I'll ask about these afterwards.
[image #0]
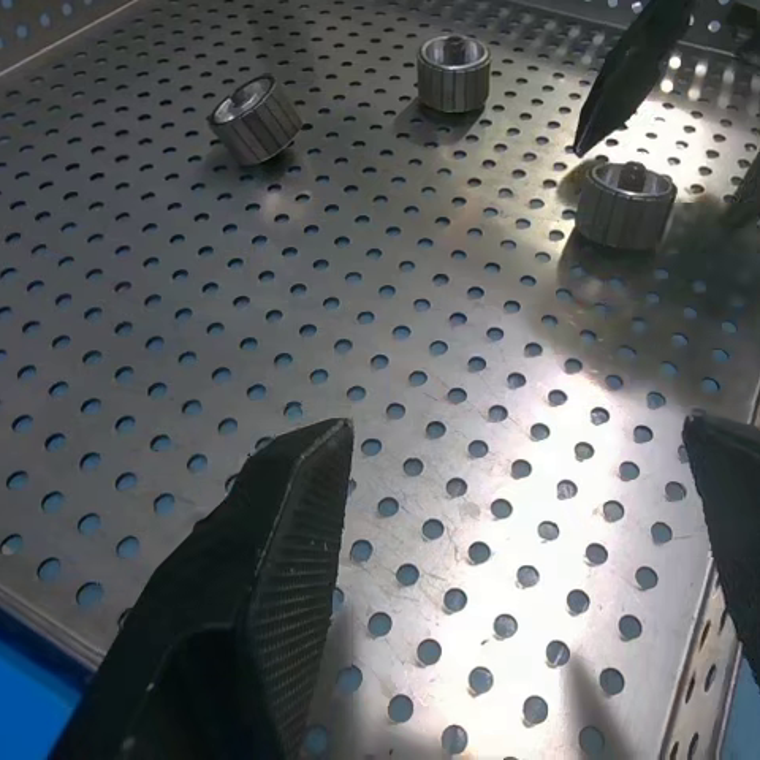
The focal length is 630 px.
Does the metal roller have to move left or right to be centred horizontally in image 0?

Right.

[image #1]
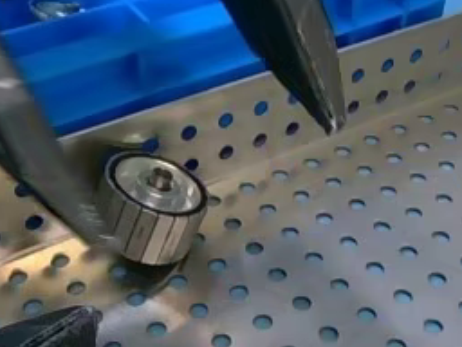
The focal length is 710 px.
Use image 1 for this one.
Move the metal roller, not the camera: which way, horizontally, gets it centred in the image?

Right.

